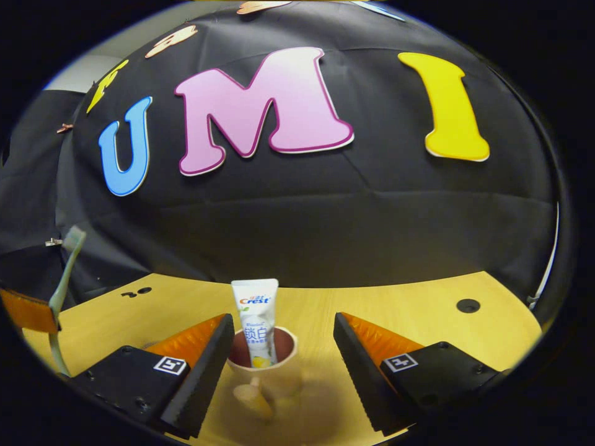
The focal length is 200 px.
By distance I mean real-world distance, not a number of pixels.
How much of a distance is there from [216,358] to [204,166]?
38.3 cm

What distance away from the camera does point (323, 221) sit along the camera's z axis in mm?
377

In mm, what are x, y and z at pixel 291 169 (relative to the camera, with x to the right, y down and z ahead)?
(-9, -109, 347)

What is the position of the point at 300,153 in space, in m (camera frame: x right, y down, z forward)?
(0.008, -0.139, 0.334)

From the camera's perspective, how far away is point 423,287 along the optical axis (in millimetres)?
343

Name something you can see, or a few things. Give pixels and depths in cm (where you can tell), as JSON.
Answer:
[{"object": "cup", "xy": [263, 371], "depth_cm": 13.1}, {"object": "toothbrush", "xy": [66, 267]}, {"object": "tube", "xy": [255, 322], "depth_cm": 16.4}]

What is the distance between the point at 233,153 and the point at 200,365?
0.374 m

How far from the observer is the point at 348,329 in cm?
11.2

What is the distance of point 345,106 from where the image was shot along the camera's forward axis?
0.955 feet

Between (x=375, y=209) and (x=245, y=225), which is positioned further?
(x=245, y=225)

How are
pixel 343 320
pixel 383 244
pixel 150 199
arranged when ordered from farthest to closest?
pixel 150 199
pixel 383 244
pixel 343 320

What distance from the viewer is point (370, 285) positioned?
16.21 inches

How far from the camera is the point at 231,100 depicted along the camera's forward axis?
0.306 meters

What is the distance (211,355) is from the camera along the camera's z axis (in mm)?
77

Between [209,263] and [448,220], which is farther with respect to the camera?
[209,263]

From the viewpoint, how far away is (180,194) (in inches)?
15.81

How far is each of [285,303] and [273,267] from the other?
0.332 ft

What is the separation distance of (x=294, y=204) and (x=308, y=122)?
0.175m
